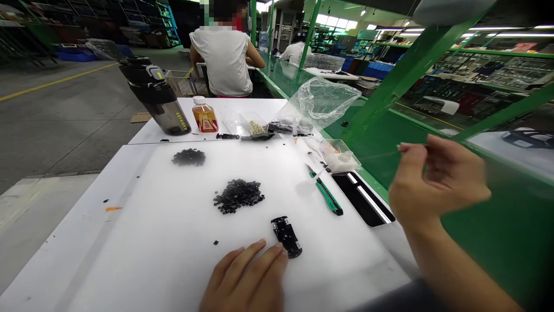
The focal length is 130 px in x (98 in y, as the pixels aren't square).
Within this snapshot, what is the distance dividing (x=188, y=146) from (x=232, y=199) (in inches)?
9.08

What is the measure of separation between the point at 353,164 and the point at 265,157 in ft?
0.753

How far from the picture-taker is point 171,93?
0.340m

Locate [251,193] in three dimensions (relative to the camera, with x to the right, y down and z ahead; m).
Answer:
(-0.042, 0.100, 0.271)

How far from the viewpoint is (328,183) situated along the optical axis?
0.308m

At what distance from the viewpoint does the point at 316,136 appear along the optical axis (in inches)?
19.33

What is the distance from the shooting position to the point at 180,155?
0.333 metres

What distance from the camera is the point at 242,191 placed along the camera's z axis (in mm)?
269

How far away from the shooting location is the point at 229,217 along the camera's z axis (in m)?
0.236

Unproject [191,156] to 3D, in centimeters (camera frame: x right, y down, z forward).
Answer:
(-19.9, 0.2, 33.3)

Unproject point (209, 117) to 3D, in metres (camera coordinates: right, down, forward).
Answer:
(-0.190, -0.151, 0.410)

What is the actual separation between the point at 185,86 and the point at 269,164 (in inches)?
104.15

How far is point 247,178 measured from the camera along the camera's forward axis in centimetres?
30.1

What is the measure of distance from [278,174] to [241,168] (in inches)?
3.47

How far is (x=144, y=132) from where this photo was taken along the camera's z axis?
1.397 feet

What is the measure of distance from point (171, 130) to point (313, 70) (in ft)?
6.366

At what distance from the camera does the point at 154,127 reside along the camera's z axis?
44.9 cm
